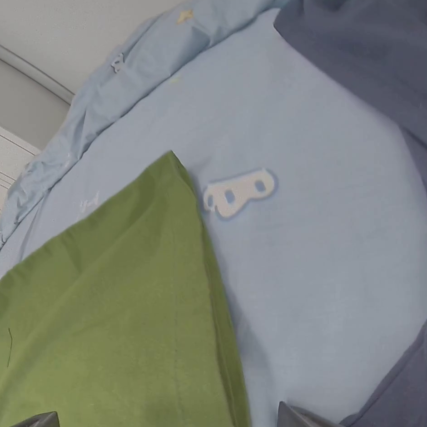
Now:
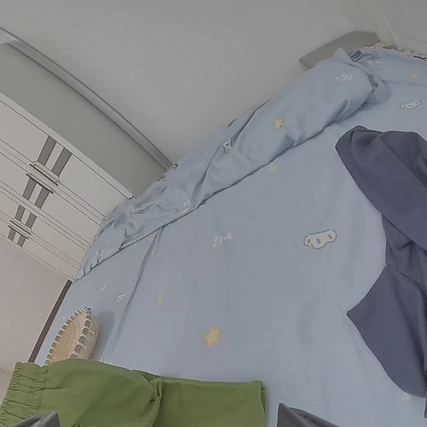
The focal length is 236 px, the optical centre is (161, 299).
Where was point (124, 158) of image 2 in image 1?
[29, 109]
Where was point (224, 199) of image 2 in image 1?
[107, 140]
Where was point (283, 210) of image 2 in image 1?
[175, 140]
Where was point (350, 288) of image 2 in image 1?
[307, 366]
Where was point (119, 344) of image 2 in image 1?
out of view
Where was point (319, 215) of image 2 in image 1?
[238, 141]
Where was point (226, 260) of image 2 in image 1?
hidden
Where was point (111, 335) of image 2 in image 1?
out of view
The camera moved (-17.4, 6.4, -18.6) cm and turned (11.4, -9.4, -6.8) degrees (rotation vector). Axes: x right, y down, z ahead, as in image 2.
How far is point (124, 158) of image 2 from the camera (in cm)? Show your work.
Same point in image 1: (29, 109)
Lens distortion: too large to triangulate
Depth ≈ 145.4 cm
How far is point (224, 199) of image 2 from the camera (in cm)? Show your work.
Same point in image 1: (107, 140)
Lens distortion: too large to triangulate
Depth ≈ 60.8 cm
